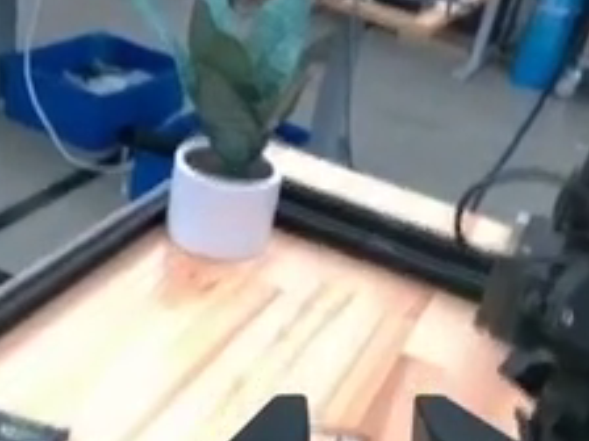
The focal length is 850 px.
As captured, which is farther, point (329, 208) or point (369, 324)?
point (329, 208)

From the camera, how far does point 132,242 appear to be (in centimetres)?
74.1

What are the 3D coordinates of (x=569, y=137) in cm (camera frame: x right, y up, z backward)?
(122.9, 36.4, -386.4)

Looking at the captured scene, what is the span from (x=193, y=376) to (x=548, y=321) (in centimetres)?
32.8

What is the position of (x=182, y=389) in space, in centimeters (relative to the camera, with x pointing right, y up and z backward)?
(-7.8, -11.8, -58.3)

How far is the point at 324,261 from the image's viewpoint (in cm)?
78.0

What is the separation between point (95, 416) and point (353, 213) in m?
0.370

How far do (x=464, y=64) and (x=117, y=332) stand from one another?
423.5 centimetres

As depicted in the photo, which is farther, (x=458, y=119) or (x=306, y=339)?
(x=458, y=119)

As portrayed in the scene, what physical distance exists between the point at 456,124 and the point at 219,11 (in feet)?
10.627

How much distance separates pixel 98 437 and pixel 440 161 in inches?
116.28

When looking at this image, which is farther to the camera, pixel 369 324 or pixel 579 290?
pixel 369 324

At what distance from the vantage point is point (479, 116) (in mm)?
3959

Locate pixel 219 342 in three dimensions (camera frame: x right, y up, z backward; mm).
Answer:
(-57, -94, -641)

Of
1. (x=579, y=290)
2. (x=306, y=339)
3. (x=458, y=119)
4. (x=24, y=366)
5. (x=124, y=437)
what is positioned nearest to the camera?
(x=579, y=290)

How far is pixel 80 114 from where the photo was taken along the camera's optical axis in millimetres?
2784

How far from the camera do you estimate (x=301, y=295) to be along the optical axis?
0.721m

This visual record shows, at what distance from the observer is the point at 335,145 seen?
8.303 feet

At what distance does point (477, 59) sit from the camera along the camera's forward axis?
4540 millimetres

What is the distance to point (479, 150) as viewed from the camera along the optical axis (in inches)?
139.71

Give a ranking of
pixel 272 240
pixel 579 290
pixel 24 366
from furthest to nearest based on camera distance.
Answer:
pixel 272 240 → pixel 24 366 → pixel 579 290

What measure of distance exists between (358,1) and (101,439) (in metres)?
1.648

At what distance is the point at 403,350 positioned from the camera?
0.678 metres
